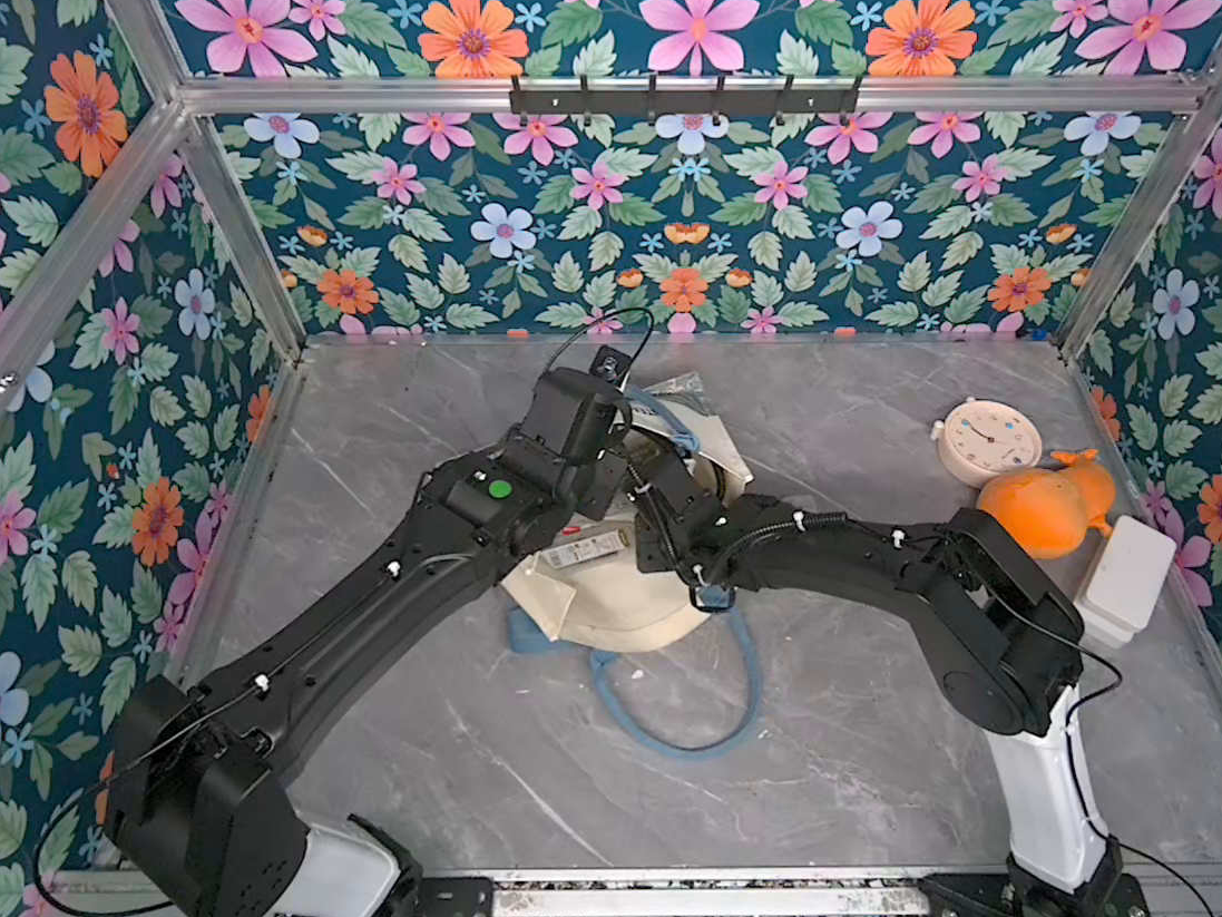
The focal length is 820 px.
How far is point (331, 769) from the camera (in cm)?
85.7
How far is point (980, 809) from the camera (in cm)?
82.4
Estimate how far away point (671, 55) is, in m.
0.929
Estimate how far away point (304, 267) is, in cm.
116.8
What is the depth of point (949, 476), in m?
1.075
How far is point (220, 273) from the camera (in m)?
1.095
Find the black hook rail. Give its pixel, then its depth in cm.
(586, 104), 94.0 cm
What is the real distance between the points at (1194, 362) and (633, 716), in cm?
79.9
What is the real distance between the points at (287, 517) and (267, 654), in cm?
64.5
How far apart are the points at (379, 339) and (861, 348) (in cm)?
74.0
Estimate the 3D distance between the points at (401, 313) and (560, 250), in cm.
27.4
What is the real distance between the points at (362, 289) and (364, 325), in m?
0.076
